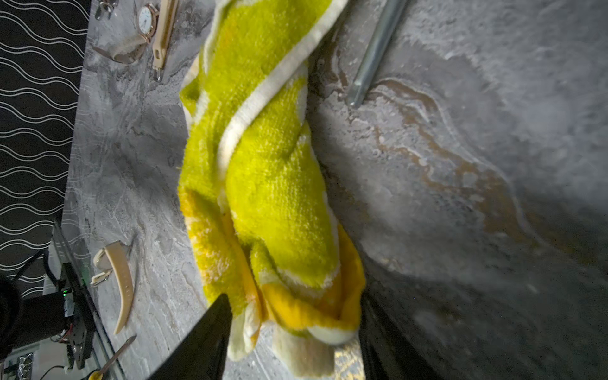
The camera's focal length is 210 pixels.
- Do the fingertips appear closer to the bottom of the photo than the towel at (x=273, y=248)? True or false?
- True.
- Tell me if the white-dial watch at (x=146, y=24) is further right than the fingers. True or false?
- false
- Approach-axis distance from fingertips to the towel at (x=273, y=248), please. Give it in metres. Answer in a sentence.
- Looking down the gripper's axis, the fingertips are behind the towel at (x=273, y=248) by 0.008 metres.
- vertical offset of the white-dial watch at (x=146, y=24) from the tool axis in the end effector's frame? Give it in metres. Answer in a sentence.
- In gripper coordinates, the vertical correction needed to align with the white-dial watch at (x=146, y=24) is 0.136 metres up.
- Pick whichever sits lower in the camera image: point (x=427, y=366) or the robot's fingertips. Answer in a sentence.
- Point (x=427, y=366) is lower in the camera image.
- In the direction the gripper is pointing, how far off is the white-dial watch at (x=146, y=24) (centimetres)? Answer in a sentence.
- The remaining forward travel before the fingers are even with the white-dial watch at (x=146, y=24) is 24.7 centimetres.
